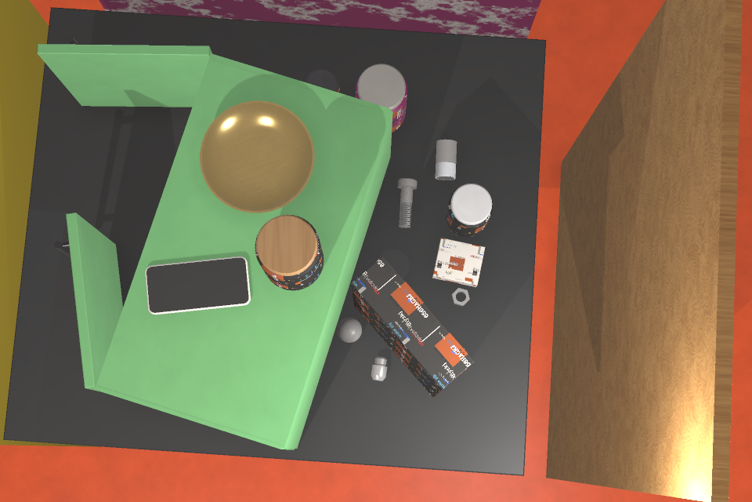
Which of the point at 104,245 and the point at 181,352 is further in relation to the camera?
the point at 104,245

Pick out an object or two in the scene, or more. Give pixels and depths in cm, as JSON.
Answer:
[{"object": "box", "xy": [458, 262], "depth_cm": 210.7}, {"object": "ball", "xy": [349, 329], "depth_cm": 207.7}]

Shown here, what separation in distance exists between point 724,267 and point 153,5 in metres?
1.426

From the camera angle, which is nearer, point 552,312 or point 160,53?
point 160,53

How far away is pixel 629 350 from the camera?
82.55 inches

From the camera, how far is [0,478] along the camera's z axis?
300.6 cm

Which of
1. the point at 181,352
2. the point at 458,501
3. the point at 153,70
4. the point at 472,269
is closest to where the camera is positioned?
the point at 181,352

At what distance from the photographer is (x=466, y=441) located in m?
2.090

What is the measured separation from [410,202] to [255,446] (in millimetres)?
461

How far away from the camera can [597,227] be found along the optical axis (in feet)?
8.226

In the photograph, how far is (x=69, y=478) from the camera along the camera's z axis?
9.862 ft

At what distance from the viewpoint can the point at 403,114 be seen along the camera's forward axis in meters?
2.110

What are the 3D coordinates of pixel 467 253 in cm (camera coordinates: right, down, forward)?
(14.6, 0.4, 210.9)

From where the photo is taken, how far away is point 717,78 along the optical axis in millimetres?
1633

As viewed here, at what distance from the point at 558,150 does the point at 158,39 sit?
1.229 m

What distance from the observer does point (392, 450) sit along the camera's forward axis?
2088 millimetres

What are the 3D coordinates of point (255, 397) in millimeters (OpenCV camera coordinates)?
(-165, 200, 1810)

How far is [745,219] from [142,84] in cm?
163.3
